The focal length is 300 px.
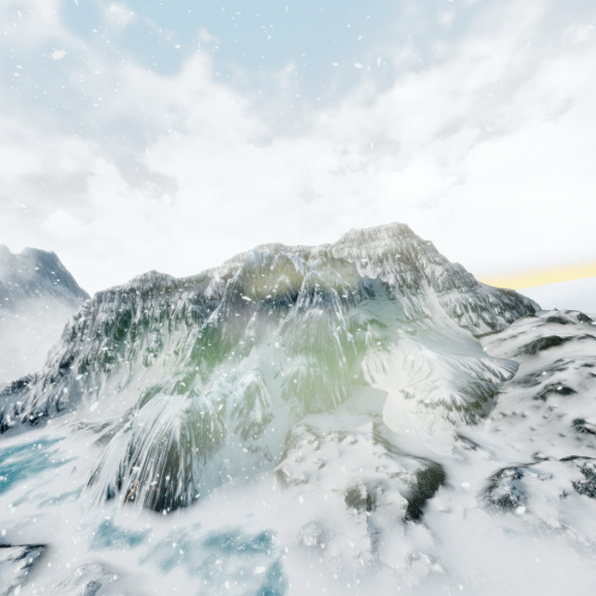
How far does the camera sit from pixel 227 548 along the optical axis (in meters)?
4.54

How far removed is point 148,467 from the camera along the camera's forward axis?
5664mm

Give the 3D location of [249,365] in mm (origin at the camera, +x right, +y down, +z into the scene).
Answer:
(-1457, 2013, 8883)

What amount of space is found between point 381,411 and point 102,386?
35.1 ft

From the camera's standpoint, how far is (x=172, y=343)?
12859mm

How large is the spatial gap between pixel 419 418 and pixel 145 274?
14.0 metres

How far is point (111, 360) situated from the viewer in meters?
12.5

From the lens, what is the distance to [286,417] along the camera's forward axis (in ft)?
23.6

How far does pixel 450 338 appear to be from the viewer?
10.0 meters

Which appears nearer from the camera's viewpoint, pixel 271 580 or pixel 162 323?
pixel 271 580

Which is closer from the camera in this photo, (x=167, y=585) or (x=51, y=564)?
(x=167, y=585)

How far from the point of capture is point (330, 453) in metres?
5.73

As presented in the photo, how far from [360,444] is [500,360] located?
4909 millimetres

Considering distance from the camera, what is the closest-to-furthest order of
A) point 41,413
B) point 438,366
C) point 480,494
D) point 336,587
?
point 336,587 < point 480,494 < point 438,366 < point 41,413

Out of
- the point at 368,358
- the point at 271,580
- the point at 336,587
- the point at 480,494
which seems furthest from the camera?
the point at 368,358

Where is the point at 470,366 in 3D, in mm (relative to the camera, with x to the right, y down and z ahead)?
(4554, 1804, 7855)

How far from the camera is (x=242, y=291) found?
11898mm

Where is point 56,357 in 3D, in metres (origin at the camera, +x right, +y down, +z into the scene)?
(-10.04, 2.46, 12.38)

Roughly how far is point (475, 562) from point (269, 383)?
5.56 m

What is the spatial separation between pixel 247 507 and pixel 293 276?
8595 mm

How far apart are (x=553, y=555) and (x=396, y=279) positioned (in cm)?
950

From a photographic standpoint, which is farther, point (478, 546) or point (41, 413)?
point (41, 413)

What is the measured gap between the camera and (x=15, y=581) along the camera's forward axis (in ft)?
13.5
